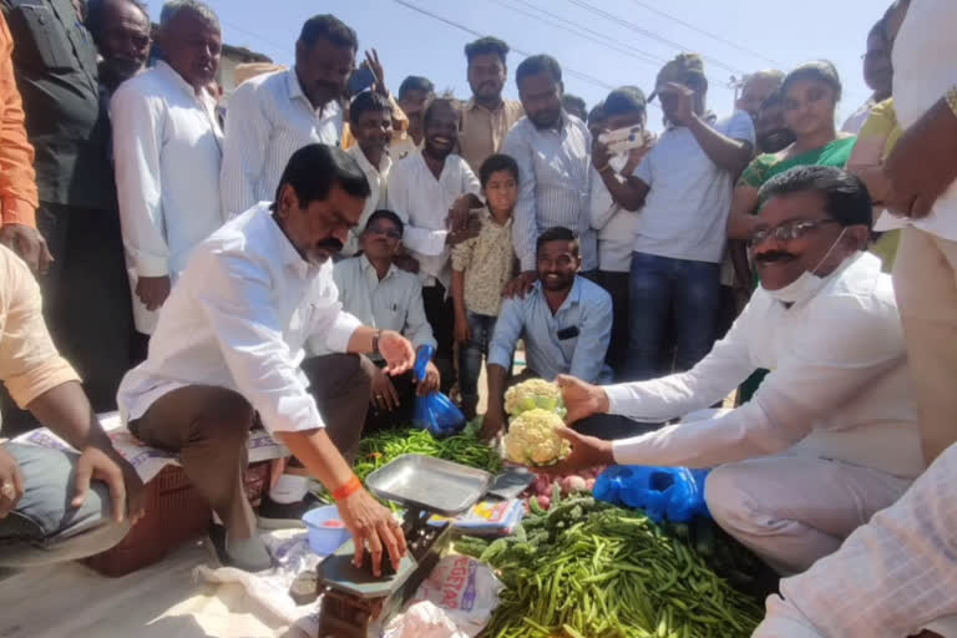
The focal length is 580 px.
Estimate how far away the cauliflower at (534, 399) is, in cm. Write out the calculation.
Edges: (504, 397), (562, 397)
Real size ≈ 30.0 cm
Apparent size = 562 - 504 = 58 px
Depth = focal length × real size / apparent size = 580 × 30.0 / 58 = 300.0 cm
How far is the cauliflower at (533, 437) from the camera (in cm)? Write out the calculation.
Edges: (503, 446), (571, 446)
Real size ≈ 30.3 cm
Apparent size = 571 - 503 = 68 px
Depth = focal length × real size / apparent size = 580 × 30.3 / 68 = 258.4 cm
